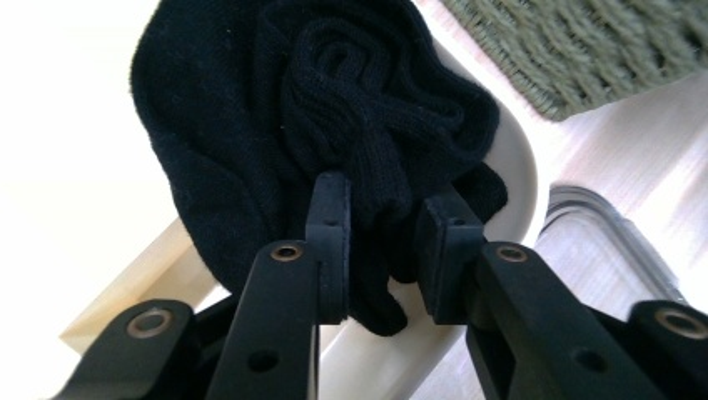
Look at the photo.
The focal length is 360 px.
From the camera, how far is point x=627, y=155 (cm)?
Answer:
17.9cm.
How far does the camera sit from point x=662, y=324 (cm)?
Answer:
5.7cm.
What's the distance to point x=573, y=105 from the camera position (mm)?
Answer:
157mm.
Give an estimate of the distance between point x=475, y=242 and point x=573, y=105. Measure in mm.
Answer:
120mm.
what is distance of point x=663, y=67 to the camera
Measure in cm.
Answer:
11.8cm.
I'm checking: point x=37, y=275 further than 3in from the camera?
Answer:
Yes.
